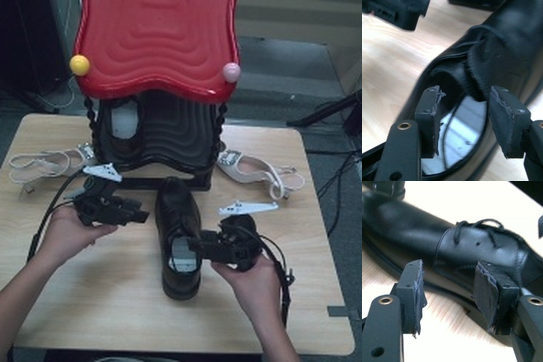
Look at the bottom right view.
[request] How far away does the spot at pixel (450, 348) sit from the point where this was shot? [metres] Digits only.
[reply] 0.190
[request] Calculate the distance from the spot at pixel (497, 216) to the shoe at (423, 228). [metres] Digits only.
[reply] 0.230
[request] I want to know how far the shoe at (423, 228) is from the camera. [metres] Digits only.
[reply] 0.170
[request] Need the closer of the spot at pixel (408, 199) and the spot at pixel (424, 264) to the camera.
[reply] spot at pixel (424, 264)
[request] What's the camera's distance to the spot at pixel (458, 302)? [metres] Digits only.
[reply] 0.212
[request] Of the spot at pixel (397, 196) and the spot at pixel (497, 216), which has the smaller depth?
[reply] spot at pixel (397, 196)
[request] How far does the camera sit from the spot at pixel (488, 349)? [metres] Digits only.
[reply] 0.210
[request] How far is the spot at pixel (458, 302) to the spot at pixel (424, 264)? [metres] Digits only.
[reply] 0.073
